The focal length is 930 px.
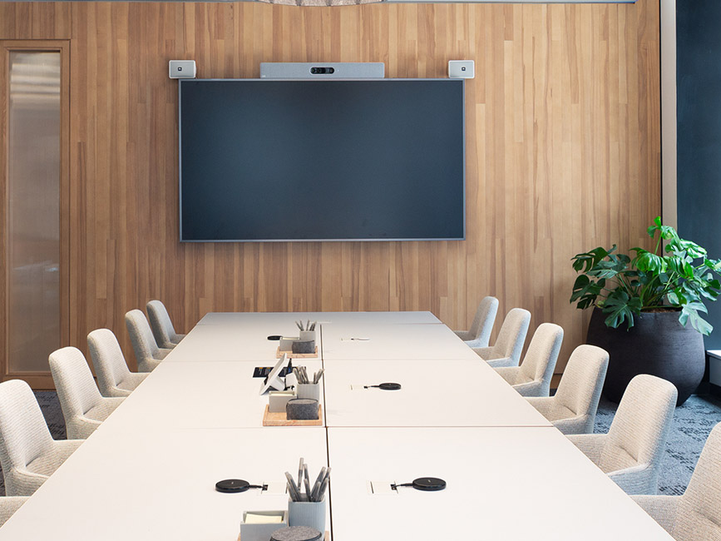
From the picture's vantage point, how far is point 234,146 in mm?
6668

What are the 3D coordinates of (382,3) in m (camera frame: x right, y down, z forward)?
(0.16, -1.97, 6.90)

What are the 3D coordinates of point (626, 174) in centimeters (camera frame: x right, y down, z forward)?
(198, -72, 700)

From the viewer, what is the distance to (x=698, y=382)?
6095mm

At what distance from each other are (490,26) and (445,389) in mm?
4265

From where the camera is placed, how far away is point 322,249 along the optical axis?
22.7 ft

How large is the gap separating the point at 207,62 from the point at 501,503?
5.43 m

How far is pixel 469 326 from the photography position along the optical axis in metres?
7.03

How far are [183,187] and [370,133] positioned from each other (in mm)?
1401

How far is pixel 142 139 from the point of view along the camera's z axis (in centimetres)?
676

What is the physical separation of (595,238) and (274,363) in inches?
149

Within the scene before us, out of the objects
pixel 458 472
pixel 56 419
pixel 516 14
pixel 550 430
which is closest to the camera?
pixel 458 472

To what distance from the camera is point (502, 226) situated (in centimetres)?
696

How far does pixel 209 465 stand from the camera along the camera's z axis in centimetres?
225

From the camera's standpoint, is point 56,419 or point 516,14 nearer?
point 56,419

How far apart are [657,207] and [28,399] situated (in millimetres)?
5241

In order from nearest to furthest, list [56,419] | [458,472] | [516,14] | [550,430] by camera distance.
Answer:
[458,472] < [550,430] < [56,419] < [516,14]

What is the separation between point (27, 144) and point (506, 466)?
18.2 feet

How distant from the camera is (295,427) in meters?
2.67

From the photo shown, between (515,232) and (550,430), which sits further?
(515,232)

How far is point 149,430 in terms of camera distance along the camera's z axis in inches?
103

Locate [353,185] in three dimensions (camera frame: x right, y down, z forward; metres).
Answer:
(-0.05, -0.62, 6.75)
